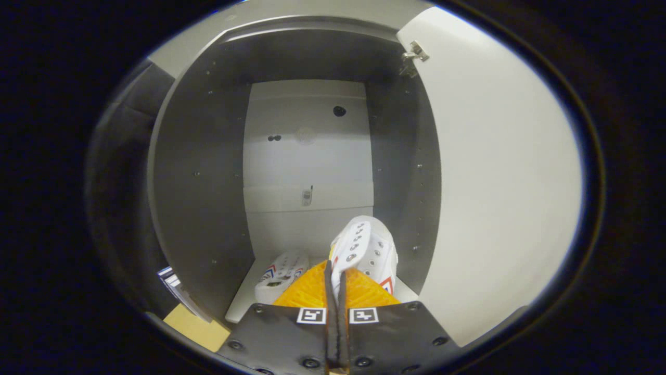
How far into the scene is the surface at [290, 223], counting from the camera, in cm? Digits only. 41.5
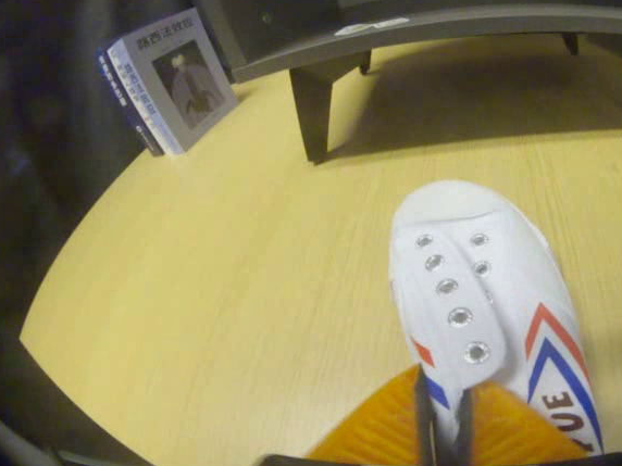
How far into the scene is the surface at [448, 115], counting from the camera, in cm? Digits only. 30.3
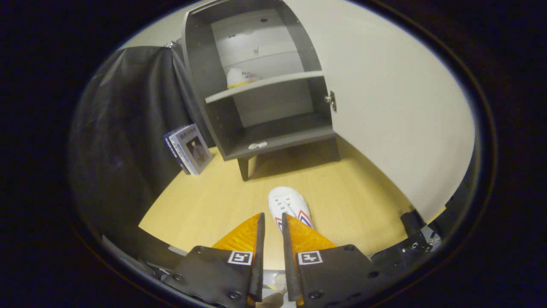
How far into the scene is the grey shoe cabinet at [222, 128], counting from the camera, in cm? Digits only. 39.3
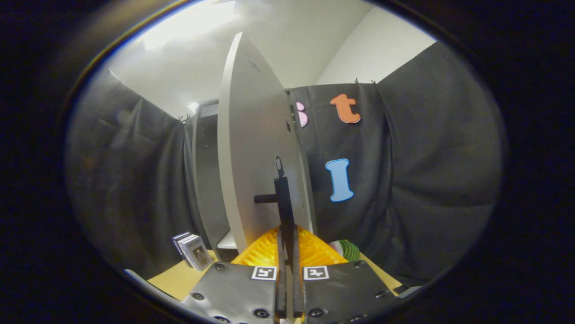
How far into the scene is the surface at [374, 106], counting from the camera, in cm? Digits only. 54.7
